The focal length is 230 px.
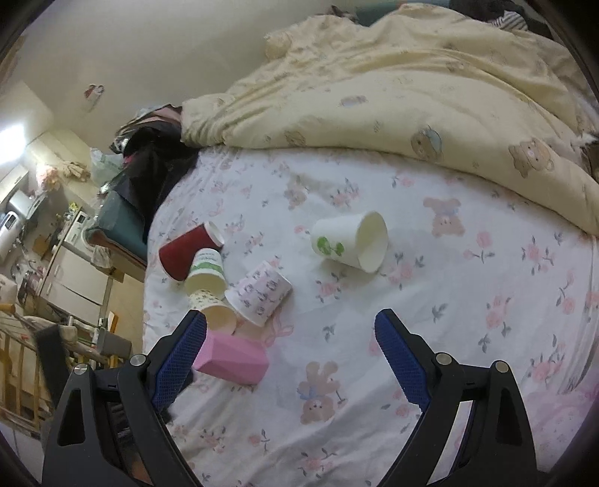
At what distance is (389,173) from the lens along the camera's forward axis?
0.32 metres

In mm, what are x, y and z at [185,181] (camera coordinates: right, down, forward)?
(-380, -248, 756)

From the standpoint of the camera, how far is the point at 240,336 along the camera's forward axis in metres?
0.33

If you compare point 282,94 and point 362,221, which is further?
point 282,94

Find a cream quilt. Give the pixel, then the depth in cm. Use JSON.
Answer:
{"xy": [393, 86], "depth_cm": 33.0}

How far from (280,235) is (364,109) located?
0.870 feet

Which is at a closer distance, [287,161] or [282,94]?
[287,161]

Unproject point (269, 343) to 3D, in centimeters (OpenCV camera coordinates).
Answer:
(-2.8, 12.8, 29.5)

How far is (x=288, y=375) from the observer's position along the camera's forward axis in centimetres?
25.6

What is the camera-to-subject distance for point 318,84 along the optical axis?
526 millimetres

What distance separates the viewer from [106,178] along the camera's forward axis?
3.013 feet

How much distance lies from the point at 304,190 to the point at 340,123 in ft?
0.47

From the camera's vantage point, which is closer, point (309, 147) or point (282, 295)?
point (282, 295)

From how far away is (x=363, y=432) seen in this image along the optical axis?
17.1 centimetres

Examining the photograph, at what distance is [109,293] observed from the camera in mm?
2070

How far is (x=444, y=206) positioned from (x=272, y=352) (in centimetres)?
29.8

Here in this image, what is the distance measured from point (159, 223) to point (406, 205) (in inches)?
26.68

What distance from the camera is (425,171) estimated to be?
28.3cm
